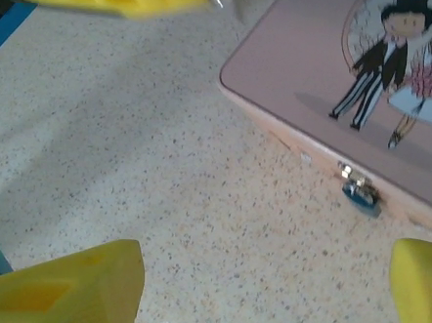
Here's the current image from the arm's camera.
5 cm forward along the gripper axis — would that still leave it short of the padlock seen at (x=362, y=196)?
yes
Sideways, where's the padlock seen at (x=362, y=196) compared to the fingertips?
2.5 in to the right
